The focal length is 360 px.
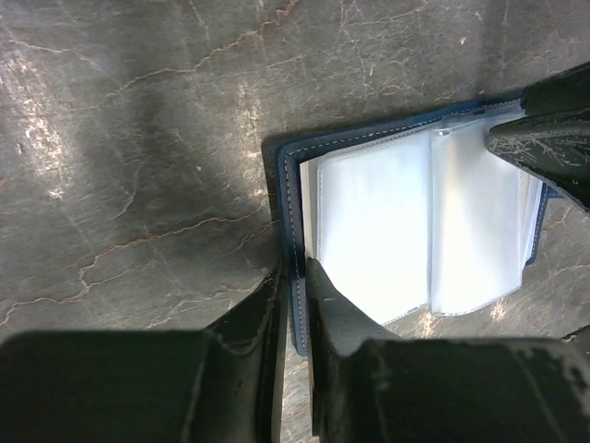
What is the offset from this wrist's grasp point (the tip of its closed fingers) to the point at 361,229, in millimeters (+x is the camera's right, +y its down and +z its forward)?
(29, -17, 7)

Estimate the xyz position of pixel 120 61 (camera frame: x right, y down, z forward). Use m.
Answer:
(-0.051, -0.046, 0.102)

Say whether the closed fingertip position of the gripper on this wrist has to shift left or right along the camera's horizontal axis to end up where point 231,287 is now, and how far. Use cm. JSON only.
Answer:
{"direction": "left", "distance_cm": 2.6}

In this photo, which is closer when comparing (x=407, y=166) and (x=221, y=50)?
(x=221, y=50)

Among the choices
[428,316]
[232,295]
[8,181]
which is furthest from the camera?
[428,316]

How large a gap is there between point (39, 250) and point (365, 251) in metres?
0.122

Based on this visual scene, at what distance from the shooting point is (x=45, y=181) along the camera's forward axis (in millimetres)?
105

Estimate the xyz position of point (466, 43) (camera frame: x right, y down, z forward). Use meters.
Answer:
(0.068, -0.073, 0.147)

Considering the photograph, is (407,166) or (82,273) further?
(407,166)

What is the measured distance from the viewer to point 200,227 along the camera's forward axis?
0.130m

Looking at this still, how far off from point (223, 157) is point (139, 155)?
27 millimetres

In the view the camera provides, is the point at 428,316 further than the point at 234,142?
Yes

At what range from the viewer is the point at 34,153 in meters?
0.102

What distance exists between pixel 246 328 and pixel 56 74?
0.280 ft

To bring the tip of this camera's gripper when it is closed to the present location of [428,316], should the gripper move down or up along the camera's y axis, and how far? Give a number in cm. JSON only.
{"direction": "down", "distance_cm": 3.4}

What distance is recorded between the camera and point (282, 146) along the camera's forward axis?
5.16 inches

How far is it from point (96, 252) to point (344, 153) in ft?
0.310

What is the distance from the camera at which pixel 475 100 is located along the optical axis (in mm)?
160

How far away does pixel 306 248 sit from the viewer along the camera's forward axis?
0.492ft

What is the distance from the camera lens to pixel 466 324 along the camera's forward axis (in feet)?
0.745

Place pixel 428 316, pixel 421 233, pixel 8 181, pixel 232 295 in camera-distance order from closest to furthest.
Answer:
pixel 8 181, pixel 232 295, pixel 421 233, pixel 428 316

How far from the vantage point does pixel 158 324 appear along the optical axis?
0.138m

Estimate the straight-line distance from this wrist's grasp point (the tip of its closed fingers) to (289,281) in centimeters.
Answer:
0.8

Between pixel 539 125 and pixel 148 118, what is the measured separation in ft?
0.431

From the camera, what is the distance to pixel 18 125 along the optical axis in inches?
3.86

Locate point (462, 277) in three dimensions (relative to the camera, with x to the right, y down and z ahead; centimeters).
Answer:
(8.4, 2.8, 18.7)
